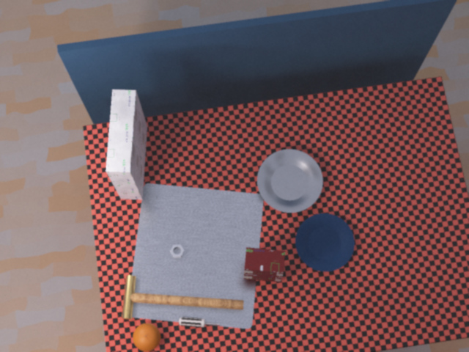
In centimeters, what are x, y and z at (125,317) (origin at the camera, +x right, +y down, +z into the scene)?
(-27.7, 35.9, 213.6)

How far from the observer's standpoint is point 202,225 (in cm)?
222.7

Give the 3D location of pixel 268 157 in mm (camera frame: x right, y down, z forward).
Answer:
(91, -50, 2253)

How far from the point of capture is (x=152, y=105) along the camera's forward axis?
2.554 m

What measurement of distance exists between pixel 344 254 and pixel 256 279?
241 mm

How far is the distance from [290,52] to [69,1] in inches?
44.06

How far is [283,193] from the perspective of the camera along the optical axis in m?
2.246

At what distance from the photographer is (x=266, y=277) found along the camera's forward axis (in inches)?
83.85

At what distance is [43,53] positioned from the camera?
3.026 metres

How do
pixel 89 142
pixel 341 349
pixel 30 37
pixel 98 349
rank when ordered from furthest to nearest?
pixel 30 37 → pixel 98 349 → pixel 89 142 → pixel 341 349

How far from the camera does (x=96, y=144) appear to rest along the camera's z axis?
7.503 feet

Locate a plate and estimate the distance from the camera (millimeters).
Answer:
(325, 242), 2211 millimeters

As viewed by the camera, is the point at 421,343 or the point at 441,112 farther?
the point at 441,112

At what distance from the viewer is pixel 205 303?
7.046ft

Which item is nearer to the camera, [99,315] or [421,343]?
[421,343]

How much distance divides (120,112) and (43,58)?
111.8cm

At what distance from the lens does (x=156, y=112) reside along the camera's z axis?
2619mm

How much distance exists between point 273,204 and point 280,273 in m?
0.235
